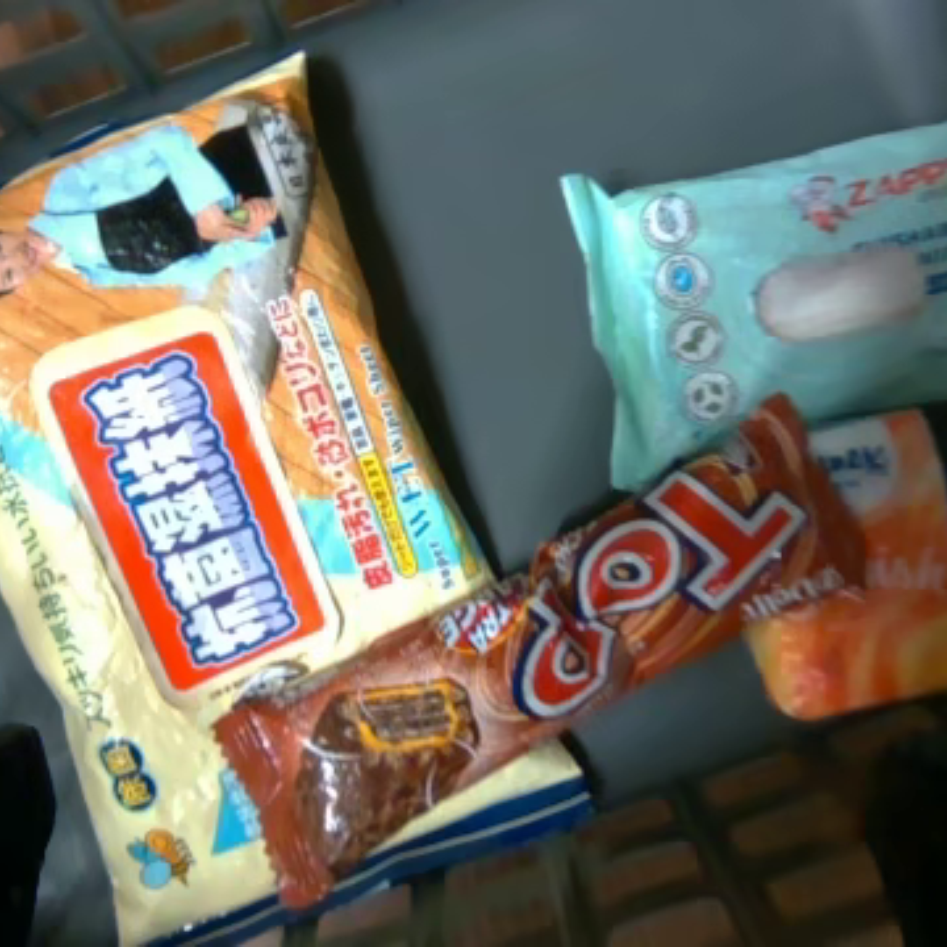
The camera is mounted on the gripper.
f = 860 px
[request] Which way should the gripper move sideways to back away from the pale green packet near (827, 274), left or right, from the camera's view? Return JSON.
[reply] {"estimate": "left"}
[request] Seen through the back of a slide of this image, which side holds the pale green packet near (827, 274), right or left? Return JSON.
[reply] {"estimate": "left"}
